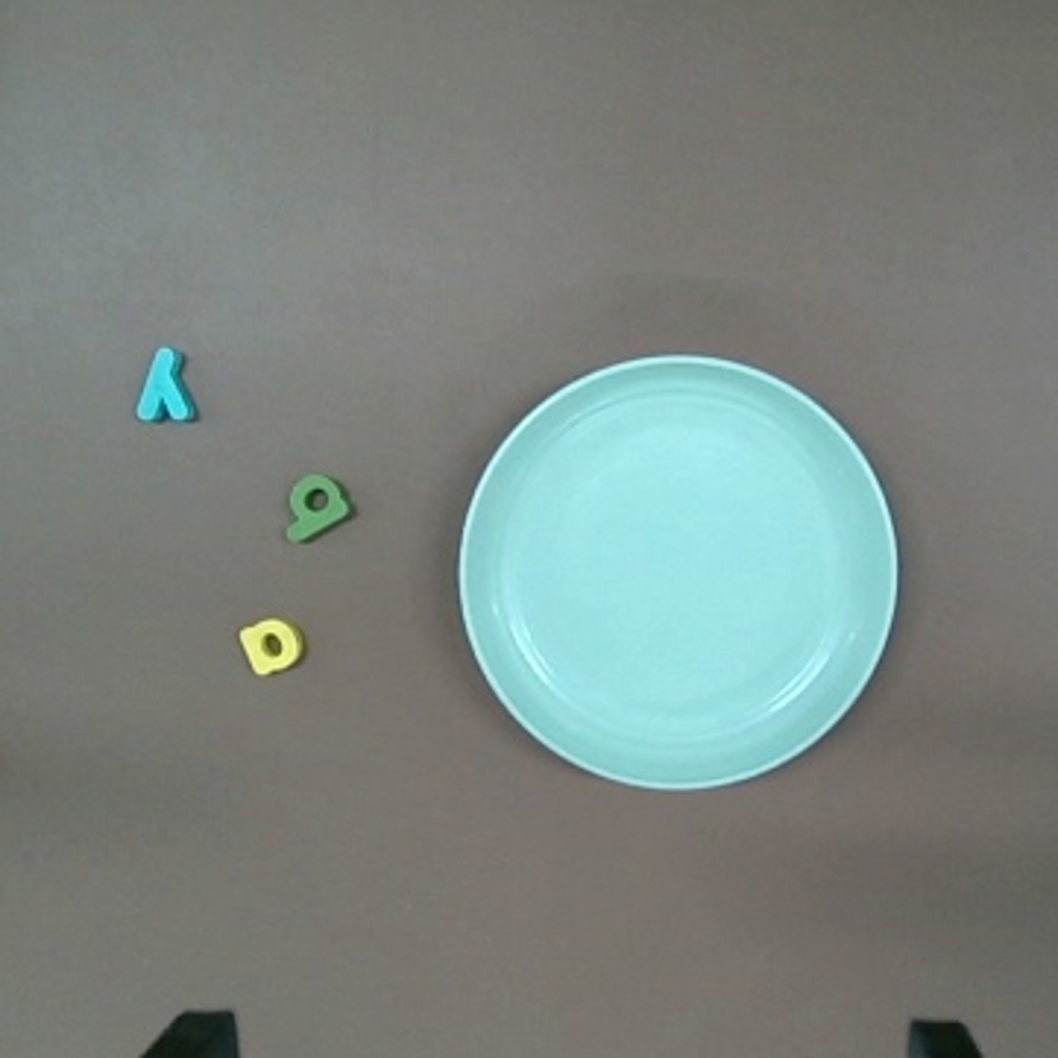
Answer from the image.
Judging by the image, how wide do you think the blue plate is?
19.8 cm
